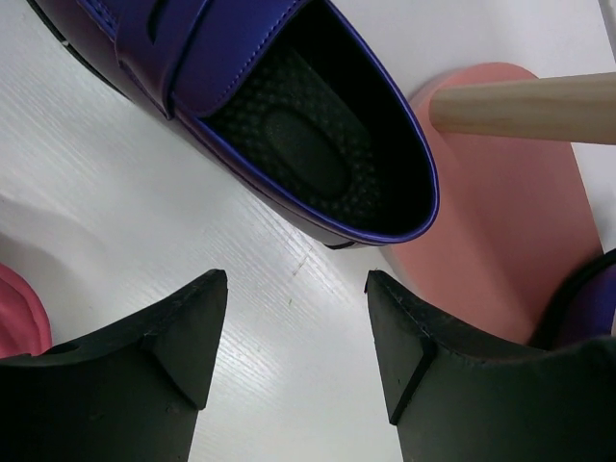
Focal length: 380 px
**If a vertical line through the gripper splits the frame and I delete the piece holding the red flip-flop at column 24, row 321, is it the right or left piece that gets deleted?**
left

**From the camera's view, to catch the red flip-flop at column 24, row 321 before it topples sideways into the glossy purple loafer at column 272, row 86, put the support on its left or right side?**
right

